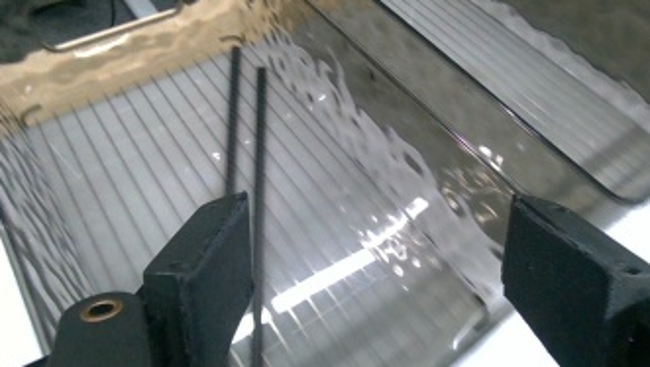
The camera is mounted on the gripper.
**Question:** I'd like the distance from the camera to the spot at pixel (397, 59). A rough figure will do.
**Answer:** 221 millimeters.

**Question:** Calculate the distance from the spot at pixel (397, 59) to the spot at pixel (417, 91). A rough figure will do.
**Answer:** 19 millimeters.

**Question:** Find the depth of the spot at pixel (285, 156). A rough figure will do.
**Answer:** 252 millimeters.

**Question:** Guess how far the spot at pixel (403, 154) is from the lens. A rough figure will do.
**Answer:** 204 millimeters.

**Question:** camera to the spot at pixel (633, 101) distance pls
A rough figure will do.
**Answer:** 283 millimeters.

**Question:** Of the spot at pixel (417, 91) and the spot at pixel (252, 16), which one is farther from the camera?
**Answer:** The spot at pixel (252, 16).

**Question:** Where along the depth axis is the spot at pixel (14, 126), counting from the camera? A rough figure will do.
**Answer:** 238 millimeters.

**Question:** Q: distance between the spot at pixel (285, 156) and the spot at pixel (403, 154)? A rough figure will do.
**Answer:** 77 millimeters.

